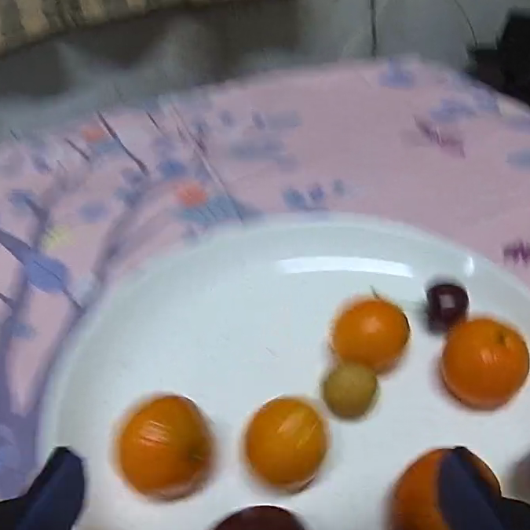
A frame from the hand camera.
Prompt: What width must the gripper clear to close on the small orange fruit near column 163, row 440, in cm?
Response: 3.7 centimetres

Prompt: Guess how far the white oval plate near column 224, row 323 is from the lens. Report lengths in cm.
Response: 26.7 centimetres

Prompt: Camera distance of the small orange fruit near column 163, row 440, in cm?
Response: 17.4 centimetres

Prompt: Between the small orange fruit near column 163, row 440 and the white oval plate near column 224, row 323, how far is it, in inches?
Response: 4.1 inches

